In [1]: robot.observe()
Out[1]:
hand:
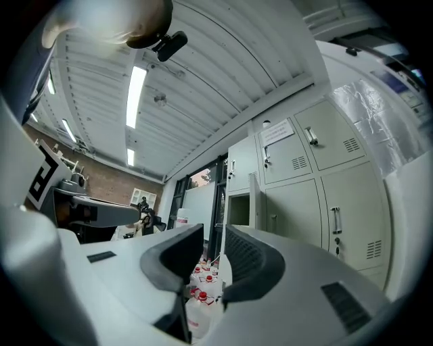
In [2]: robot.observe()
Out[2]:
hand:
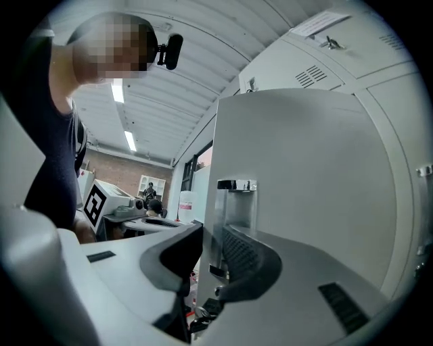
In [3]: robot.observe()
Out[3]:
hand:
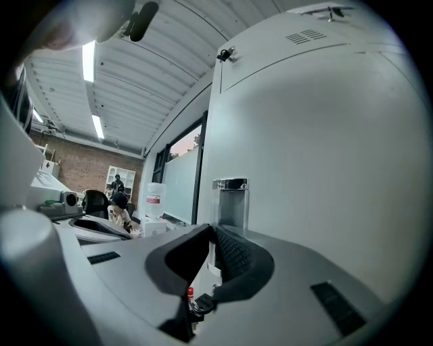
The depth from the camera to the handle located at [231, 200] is 0.11 m.
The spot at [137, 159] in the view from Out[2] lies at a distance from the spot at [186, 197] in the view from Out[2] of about 3.66 m.
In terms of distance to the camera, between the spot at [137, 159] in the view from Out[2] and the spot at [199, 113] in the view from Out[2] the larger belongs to the spot at [137, 159] in the view from Out[2].
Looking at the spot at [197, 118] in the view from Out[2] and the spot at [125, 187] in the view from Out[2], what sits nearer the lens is the spot at [197, 118] in the view from Out[2].
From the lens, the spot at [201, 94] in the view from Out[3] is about 1.28 m away.
